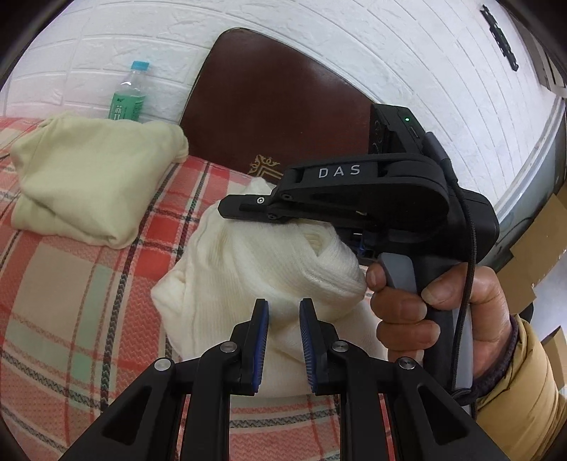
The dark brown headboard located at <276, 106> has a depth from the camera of 303 millimetres.
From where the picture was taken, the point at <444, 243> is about 87 millimetres away.
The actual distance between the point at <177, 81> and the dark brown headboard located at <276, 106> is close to 178 millimetres.
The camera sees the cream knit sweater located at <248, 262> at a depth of 136 millimetres.
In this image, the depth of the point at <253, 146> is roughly 348 millimetres.
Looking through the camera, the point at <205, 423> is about 41 millimetres away.
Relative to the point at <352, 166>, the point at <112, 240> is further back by 43 millimetres.
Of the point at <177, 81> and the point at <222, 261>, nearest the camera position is the point at <222, 261>.
